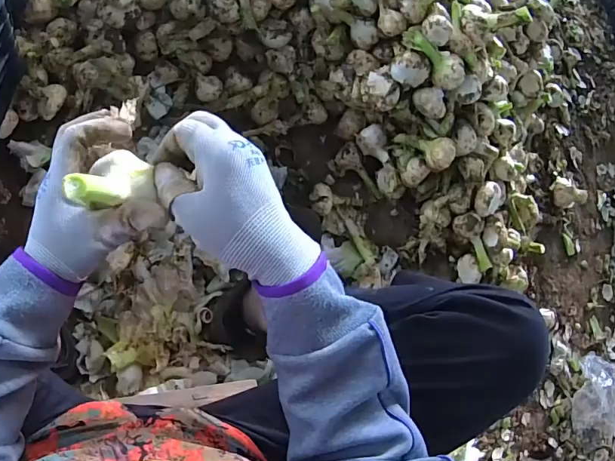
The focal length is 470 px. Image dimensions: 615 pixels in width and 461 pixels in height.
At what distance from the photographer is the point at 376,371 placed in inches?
13.56

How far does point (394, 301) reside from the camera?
0.519m

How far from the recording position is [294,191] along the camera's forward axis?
0.839m

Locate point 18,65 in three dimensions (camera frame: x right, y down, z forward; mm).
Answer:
(-418, -275, 587)

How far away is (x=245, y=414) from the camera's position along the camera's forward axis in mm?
453

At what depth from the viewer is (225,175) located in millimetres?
311

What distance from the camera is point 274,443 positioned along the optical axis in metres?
0.415

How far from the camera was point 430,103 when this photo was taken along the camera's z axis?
0.729 m

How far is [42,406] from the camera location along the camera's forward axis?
365 mm

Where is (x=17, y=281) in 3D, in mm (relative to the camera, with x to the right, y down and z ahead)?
(-208, 35, 288)

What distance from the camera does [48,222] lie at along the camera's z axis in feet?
0.975

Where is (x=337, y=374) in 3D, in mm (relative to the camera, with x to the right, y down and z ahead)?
(27, 105, 340)
